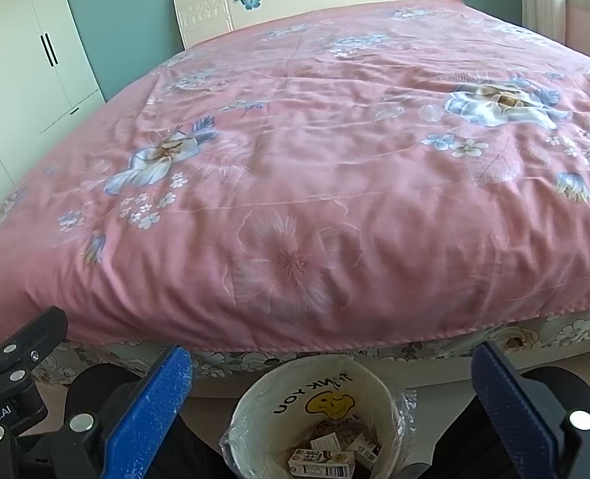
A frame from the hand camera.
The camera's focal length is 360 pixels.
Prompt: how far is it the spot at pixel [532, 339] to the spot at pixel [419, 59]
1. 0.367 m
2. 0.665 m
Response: 2

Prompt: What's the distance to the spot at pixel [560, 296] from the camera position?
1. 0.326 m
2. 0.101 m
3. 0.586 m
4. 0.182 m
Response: 1

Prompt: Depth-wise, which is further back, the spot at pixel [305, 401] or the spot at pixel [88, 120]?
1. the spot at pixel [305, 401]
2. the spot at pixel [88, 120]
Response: 2

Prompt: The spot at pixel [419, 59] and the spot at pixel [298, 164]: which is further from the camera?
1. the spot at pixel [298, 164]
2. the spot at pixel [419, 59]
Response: 2

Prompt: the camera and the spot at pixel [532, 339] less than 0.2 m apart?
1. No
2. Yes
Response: 1

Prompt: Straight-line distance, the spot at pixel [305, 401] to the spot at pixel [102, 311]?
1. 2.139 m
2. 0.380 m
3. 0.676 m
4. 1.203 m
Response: 2

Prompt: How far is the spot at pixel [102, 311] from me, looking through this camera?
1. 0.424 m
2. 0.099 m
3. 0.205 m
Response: 1

